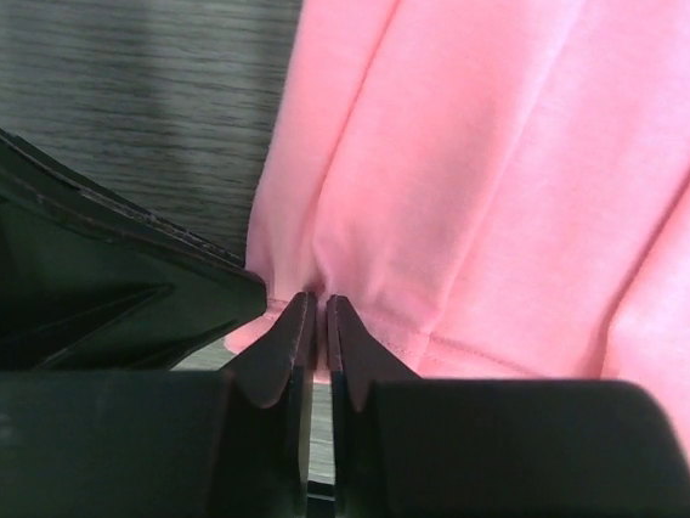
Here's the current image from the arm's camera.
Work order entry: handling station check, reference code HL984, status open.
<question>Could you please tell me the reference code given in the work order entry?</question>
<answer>HL984</answer>
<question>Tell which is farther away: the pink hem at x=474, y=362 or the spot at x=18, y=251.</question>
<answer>the pink hem at x=474, y=362</answer>
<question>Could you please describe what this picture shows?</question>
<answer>A close-up view shows dark gripper fingers at the stitched edge of a soft pink cloth, which lies on a grey wood-grain surface.</answer>
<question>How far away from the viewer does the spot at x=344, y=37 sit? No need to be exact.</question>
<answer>around 13 cm</answer>
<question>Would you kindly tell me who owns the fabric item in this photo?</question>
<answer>I'm sorry, but I can't tell who owns it from the photo.</answer>
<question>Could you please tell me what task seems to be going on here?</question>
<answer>Gripping or folding a cloth</answer>
